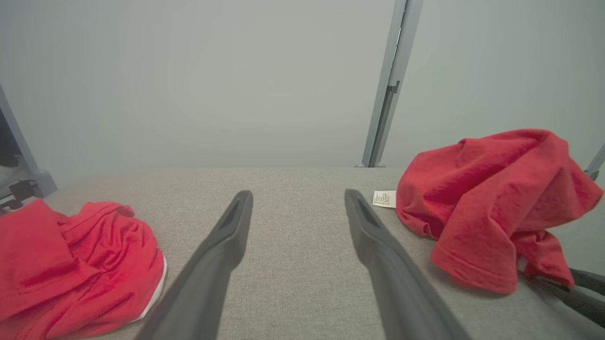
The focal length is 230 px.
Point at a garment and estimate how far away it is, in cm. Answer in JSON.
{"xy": [486, 203], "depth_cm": 19.5}
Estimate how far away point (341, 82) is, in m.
0.64
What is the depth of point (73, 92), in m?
0.54
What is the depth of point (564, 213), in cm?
19.3
